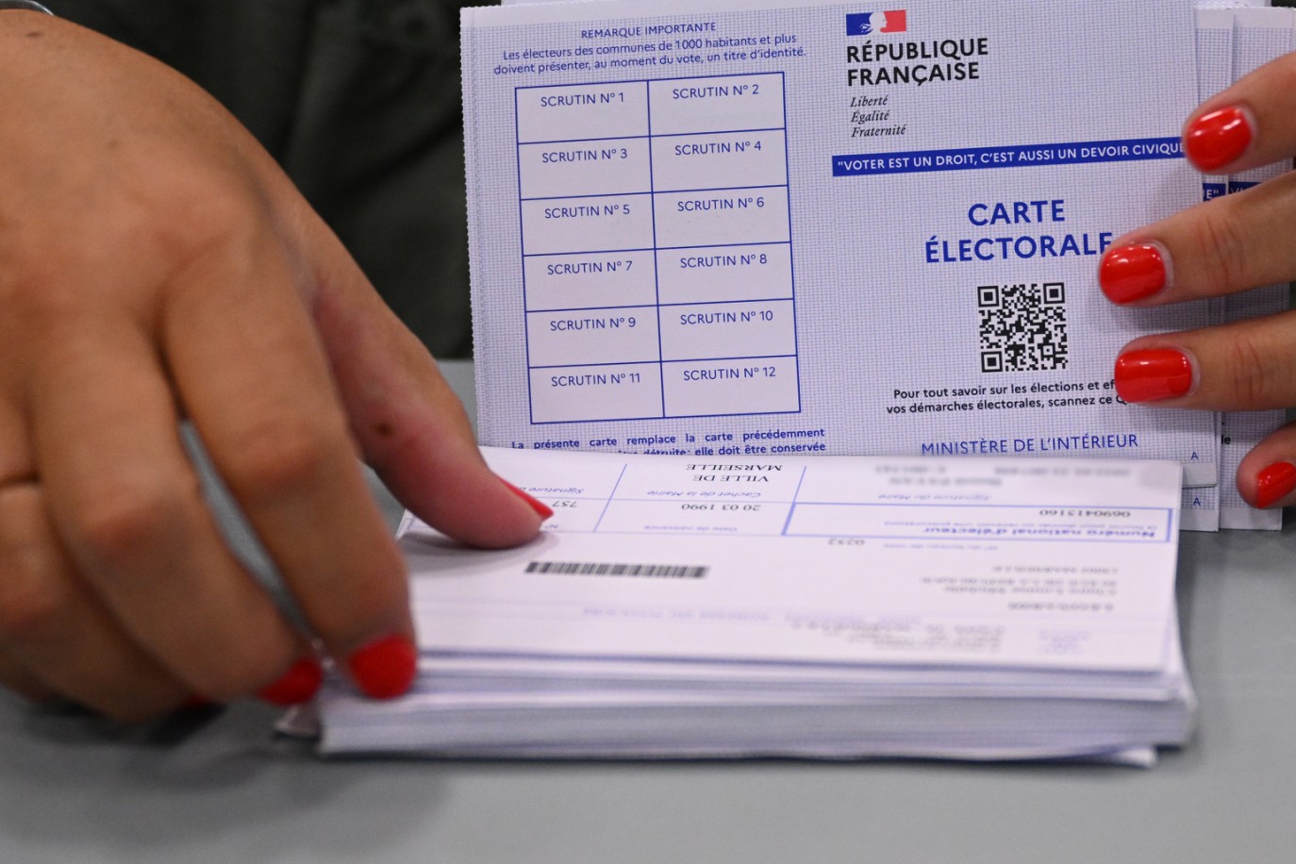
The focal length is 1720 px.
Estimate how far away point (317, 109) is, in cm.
52.1
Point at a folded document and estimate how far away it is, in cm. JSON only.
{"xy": [801, 611], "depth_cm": 28.1}
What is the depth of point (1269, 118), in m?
0.312
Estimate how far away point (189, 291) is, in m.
0.261
